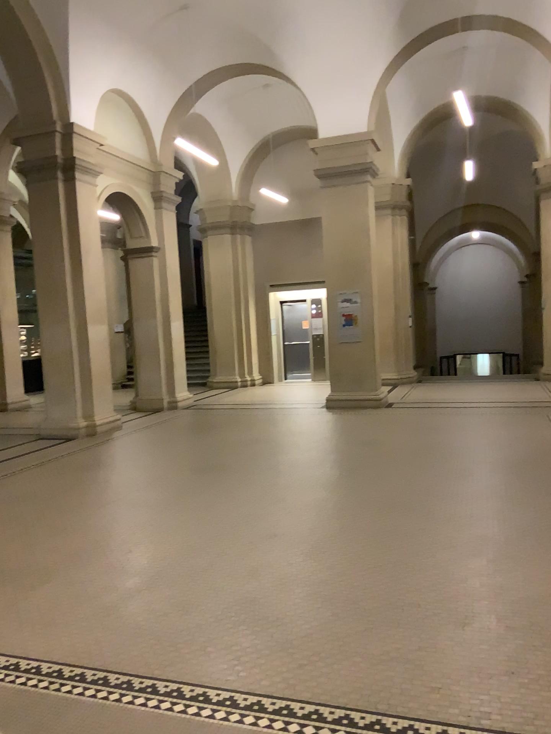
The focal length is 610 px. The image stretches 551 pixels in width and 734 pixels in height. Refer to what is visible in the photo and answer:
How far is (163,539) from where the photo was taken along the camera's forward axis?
175 inches

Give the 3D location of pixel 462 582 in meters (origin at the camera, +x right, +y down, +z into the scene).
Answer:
(1.08, 1.29, 3.51)

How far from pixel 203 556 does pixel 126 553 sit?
0.56 meters

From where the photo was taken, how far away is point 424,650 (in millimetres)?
2826

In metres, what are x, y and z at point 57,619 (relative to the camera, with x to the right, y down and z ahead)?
(-1.19, 1.43, 3.34)

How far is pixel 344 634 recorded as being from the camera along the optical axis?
3.02 meters

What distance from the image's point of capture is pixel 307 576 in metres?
3.72

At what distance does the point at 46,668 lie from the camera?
2.85 metres

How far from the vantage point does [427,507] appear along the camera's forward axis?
190 inches

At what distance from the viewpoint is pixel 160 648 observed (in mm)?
2973

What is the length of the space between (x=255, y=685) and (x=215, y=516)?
2319 mm

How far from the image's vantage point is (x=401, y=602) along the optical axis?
3.31 meters

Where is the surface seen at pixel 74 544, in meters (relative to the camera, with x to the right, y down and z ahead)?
(-1.45, 1.35, 4.43)

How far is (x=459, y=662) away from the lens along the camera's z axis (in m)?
2.72
